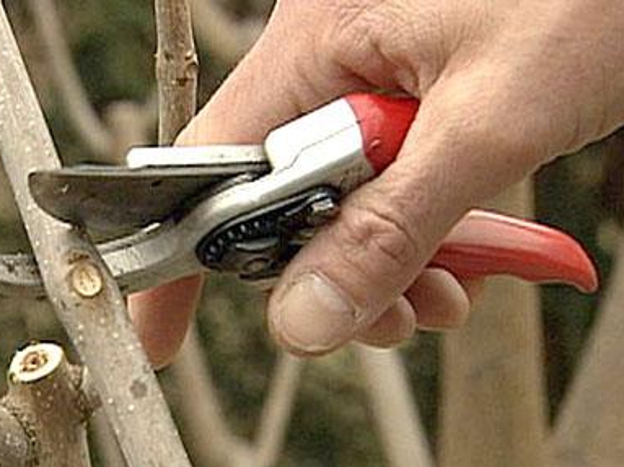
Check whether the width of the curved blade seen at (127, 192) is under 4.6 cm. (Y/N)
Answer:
Y
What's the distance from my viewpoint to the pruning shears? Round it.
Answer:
80 cm
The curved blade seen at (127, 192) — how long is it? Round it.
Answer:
7 cm
